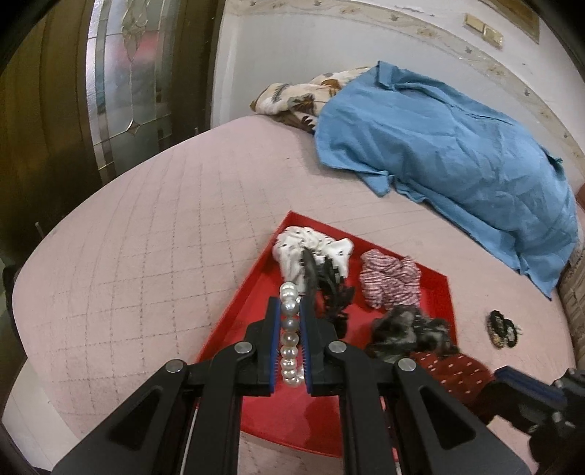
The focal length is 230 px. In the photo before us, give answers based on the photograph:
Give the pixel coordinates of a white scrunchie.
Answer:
[314, 248]

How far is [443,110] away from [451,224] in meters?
0.366

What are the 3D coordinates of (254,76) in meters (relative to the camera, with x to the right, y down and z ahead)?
(-0.161, -0.751, 0.788)

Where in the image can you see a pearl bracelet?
[289,329]

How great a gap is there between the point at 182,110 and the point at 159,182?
64.5 centimetres

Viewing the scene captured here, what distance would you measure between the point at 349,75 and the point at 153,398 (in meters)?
0.842

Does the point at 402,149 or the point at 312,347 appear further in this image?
the point at 402,149

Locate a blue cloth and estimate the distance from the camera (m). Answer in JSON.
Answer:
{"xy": [457, 154], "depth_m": 0.412}

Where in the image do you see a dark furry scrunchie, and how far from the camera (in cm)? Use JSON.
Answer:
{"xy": [406, 329], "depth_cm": 17.2}

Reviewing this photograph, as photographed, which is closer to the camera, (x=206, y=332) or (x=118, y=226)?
(x=206, y=332)

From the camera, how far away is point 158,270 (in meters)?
0.215

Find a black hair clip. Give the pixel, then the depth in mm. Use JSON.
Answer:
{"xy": [329, 289], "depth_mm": 198}

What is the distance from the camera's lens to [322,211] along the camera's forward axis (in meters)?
0.354

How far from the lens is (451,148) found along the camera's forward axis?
1.373ft

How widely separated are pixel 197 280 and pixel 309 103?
0.541 m

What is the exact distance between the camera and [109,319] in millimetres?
160

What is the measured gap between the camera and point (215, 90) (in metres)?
0.804

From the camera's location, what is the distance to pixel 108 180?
1.835 feet

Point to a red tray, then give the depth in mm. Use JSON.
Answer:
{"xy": [234, 314], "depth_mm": 184}

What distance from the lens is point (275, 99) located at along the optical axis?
596 millimetres

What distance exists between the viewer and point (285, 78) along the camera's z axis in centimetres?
75.1

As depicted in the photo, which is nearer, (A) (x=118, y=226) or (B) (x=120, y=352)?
(B) (x=120, y=352)

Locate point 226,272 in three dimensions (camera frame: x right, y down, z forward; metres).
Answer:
(-0.070, 0.029, 0.234)
